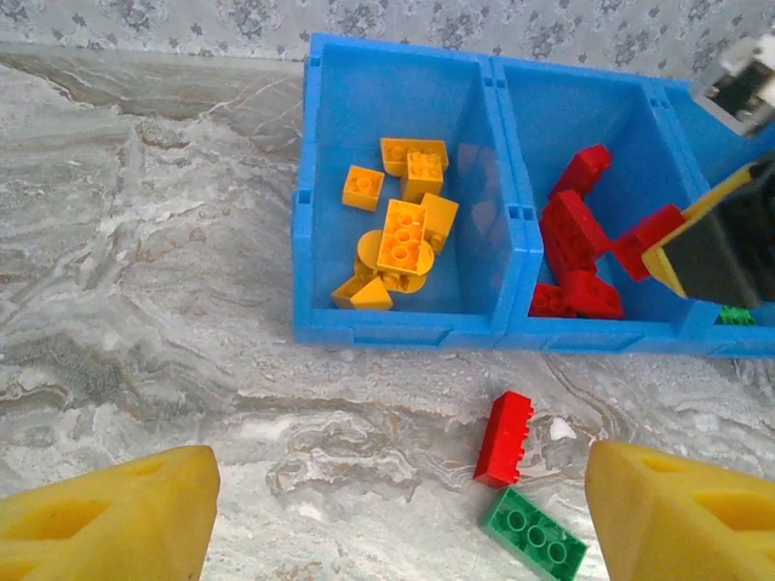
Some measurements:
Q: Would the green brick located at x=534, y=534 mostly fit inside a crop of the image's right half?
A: yes
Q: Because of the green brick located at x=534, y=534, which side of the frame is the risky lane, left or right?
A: right
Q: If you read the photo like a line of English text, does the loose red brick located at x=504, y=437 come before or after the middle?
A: after
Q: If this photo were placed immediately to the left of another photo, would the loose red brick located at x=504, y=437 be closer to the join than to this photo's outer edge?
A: yes
